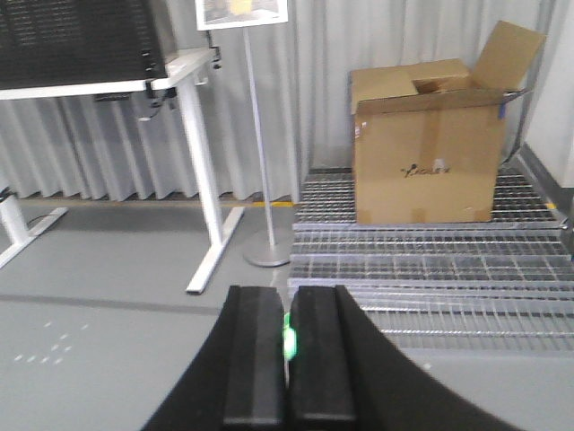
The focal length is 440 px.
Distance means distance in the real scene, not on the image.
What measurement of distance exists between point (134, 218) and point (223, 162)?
0.56 metres

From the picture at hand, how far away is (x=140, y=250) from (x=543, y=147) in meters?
1.96

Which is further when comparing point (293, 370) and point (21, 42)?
point (21, 42)

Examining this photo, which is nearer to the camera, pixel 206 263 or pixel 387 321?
pixel 387 321

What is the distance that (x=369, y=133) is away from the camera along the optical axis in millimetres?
1521

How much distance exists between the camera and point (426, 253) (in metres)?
1.62

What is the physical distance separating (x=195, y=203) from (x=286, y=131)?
0.68m

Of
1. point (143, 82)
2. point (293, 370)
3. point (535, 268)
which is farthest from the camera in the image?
point (535, 268)

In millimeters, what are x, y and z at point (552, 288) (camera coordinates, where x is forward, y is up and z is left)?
(1462, -288, -870)

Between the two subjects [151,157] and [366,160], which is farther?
[151,157]

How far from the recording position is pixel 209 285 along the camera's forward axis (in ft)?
5.92

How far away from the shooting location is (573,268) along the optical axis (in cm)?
150.1

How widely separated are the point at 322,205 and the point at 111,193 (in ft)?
4.21

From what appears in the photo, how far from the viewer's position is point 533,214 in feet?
5.49

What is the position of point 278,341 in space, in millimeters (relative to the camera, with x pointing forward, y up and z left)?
(94, -30, 2)

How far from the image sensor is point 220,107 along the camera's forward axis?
2178 mm

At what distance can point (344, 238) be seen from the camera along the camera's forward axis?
67.48 inches

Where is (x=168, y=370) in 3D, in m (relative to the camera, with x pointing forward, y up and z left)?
(1.442, -0.549, 0.384)

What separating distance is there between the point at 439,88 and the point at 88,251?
1746 mm

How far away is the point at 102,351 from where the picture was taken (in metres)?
1.54

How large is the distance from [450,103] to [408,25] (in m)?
0.70

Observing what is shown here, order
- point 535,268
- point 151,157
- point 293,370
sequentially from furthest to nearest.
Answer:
point 151,157
point 535,268
point 293,370

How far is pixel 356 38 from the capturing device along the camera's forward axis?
2.00 meters
